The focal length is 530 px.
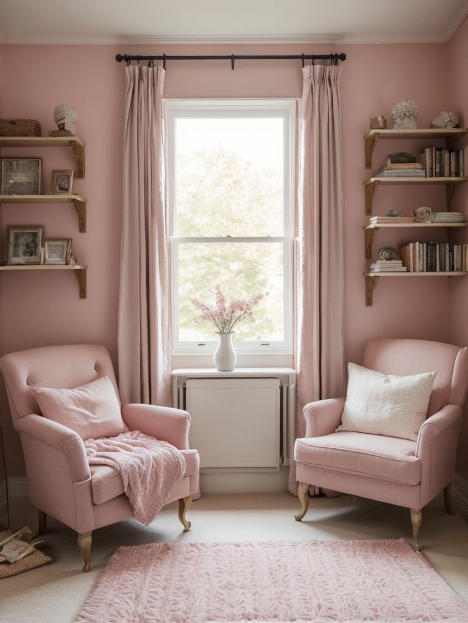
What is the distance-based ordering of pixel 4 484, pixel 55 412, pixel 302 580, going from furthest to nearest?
pixel 4 484, pixel 55 412, pixel 302 580

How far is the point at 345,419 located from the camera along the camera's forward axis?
2.98 m

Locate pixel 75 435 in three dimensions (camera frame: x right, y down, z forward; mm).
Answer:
(-712, 559, 2367)

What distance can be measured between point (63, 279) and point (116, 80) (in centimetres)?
129

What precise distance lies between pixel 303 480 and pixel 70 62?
286 centimetres

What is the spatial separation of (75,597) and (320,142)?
2754 millimetres

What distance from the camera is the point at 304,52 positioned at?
3.33 metres

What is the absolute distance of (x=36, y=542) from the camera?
101 inches

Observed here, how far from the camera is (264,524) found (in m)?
2.83

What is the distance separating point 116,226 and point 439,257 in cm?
200

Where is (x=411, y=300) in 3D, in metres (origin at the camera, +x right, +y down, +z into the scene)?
(1.15, -0.07, 3.40)

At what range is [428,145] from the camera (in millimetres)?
3359

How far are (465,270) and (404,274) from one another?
13.6 inches

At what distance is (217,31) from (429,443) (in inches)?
104

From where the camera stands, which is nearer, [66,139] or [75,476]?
[75,476]

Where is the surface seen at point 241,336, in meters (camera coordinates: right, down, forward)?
(0.05, 0.16, 3.48)

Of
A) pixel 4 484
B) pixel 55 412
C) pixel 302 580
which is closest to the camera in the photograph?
pixel 302 580

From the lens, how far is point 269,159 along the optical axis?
345 cm

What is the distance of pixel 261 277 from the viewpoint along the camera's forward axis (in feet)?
11.4

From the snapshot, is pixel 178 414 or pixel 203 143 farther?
pixel 203 143

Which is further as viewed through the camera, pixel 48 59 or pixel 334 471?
pixel 48 59

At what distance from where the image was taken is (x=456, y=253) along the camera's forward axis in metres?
3.15

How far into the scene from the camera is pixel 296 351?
11.1 ft
